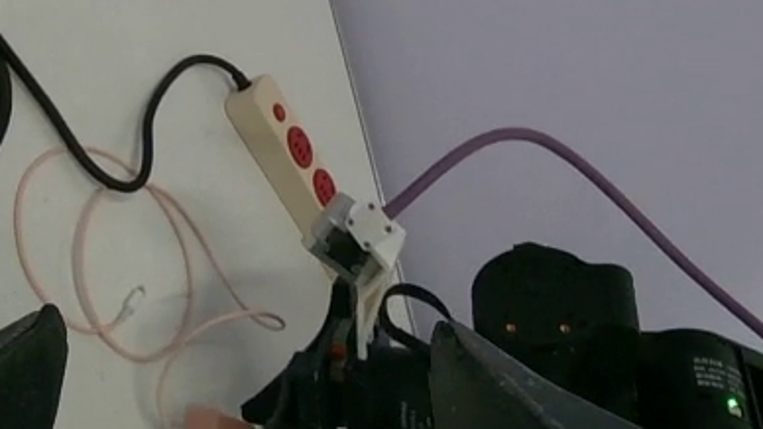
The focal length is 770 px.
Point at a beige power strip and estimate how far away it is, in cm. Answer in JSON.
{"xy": [260, 113], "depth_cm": 60.8}
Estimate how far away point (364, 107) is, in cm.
93.1
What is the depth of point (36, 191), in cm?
42.4
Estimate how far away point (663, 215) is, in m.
0.775
